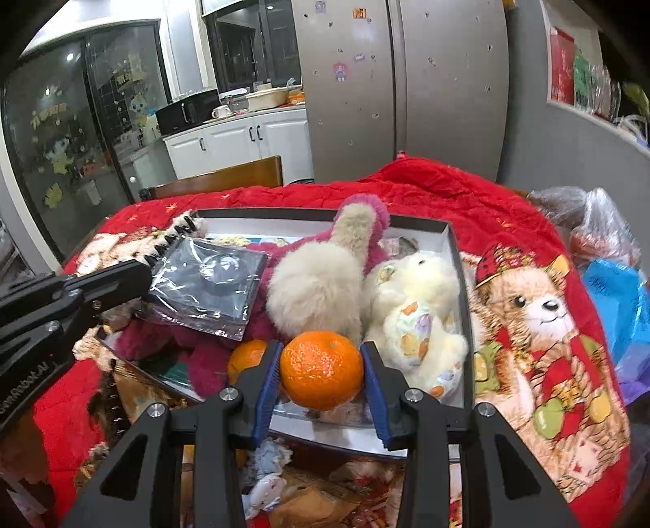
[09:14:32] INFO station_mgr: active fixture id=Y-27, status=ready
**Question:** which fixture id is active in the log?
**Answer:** Y-27

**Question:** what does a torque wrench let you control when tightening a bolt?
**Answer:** The tightening torque applied

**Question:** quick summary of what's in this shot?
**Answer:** A gripper is at an orange fruit over an open box of plush toys on a table with a red bear-print cloth, with a kitchen area behind.

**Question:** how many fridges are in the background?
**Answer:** There is one fridge.

**Question:** depth from camera for the beige plush at [320, 284]
**Answer:** 0.122 metres

**Question:** Estimate the camera's range to the orange at [320, 371].
**Answer:** 0.095 metres

**Question:** how far apart the orange at [320, 371] and the dark-rimmed box at [451, 245]
**Answer:** 0.182 metres

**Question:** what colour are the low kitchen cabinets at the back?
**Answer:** The cabinets are white.

**Question:** Would you say the dark-rimmed box at [451, 245] or the spot at [441, 360] is farther from the camera?
**Answer:** the dark-rimmed box at [451, 245]

